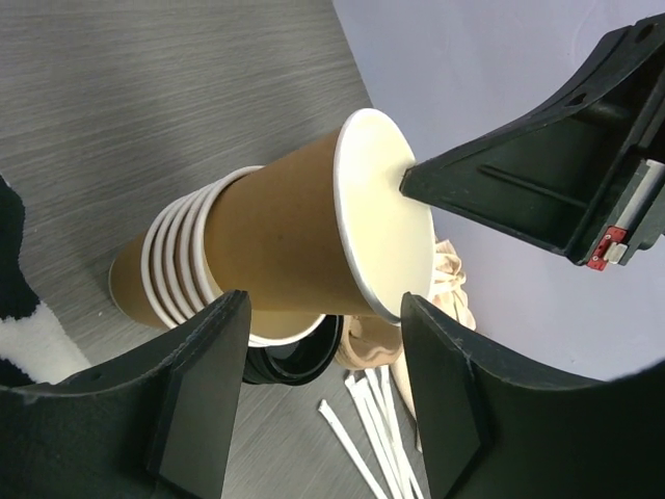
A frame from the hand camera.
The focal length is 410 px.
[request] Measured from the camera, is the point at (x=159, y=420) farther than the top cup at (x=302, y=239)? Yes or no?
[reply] No.
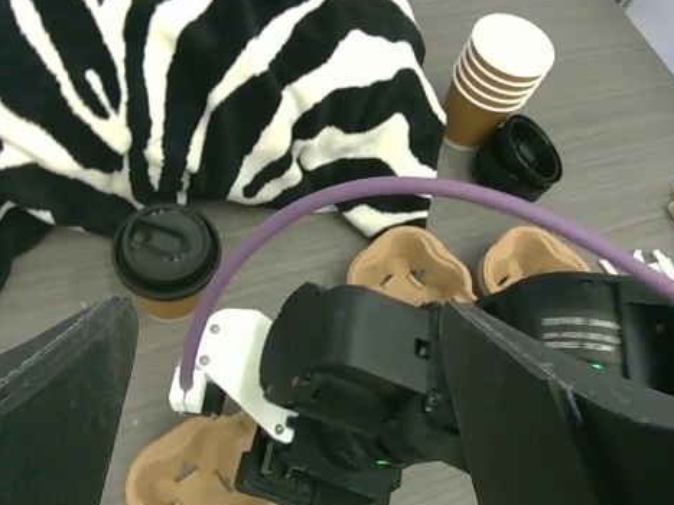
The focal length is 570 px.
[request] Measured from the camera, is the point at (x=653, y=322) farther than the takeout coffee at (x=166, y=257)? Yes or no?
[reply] No.
